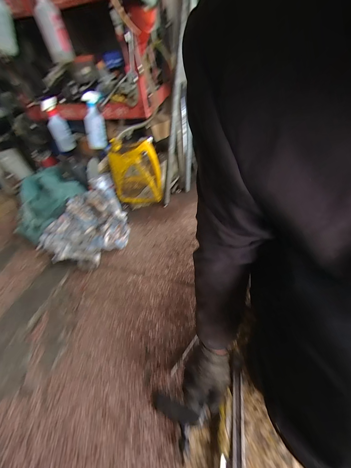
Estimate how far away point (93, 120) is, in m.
0.774
